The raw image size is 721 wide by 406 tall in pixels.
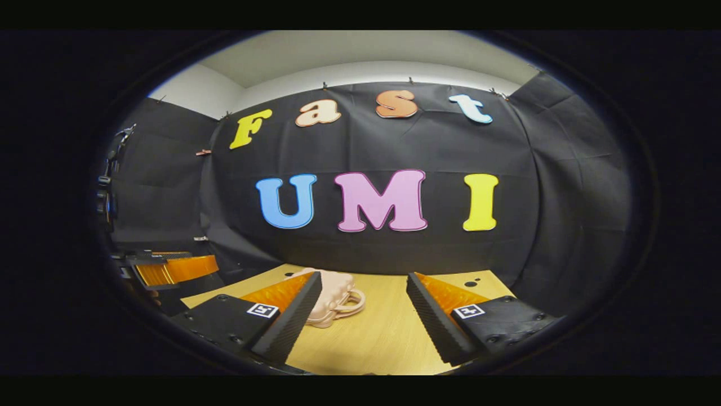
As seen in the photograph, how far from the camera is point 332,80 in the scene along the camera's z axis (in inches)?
29.20

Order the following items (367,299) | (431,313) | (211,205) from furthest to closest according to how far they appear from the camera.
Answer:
(211,205) > (367,299) > (431,313)

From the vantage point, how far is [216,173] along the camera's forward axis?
0.68 meters

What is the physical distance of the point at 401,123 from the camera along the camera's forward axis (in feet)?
2.25

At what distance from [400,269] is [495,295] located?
1.509 feet

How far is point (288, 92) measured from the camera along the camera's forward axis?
0.70m

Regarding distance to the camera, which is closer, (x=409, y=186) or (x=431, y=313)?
(x=431, y=313)

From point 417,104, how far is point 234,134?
969 millimetres

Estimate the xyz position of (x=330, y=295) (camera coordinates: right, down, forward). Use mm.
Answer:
(-90, 290, 458)

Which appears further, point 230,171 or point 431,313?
point 230,171

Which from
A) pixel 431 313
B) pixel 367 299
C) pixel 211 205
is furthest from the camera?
pixel 211 205

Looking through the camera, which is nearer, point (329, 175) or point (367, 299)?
point (367, 299)

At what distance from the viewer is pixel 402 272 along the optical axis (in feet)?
2.47

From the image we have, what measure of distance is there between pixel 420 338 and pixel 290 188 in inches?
32.80

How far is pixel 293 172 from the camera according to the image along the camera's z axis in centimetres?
77.5

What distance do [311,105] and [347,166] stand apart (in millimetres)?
433

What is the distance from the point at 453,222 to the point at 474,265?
289 millimetres

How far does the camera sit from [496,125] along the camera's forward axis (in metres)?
0.60

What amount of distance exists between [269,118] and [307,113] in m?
0.20

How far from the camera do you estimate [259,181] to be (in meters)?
0.76

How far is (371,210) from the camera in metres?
0.72

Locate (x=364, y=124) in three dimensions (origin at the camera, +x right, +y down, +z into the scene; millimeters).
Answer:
(14, -422, 706)

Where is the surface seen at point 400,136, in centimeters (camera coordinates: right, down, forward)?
(16.7, -34.6, 68.9)
